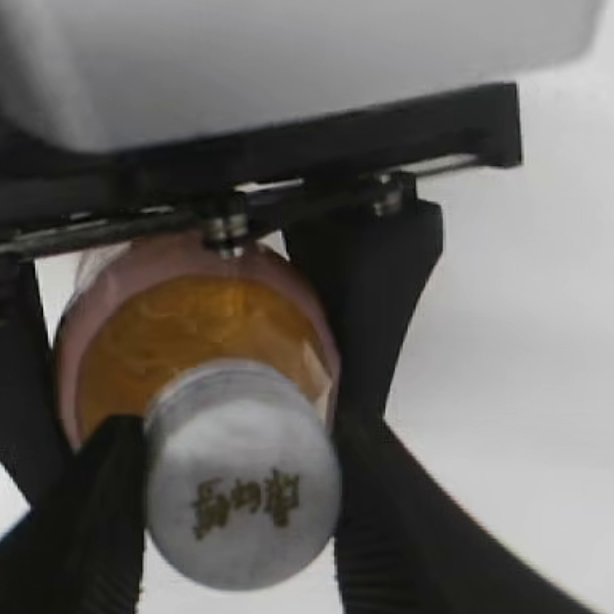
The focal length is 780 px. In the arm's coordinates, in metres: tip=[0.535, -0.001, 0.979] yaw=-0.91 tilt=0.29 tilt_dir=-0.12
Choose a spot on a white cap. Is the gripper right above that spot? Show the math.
White cap: at (240, 494)
Spot straight below the gripper: (243, 477)
Error right in the image ~ -0.003 m
Error up in the image ~ 0.004 m
Image right, in the arm's axes = (cos(yaw), sin(yaw)) = (cos(-0.91), sin(-0.91)) = (0.614, -0.790)
Image up, in the arm's axes = (-sin(yaw), cos(yaw)) = (0.790, 0.614)
Move = error right * image right + error up * image up = -0.003 * (0.614, -0.790) + 0.004 * (0.790, 0.614) = (0.001, 0.005) m
Target = tip + move = (0.535, -0.001) + (0.001, 0.005) = (0.536, 0.004) m
Distance to move = sqrt(0.001**2 + 0.005**2) = 0.005 m
Lined up (within 0.02 m)? 0.005 < 0.02, so yes
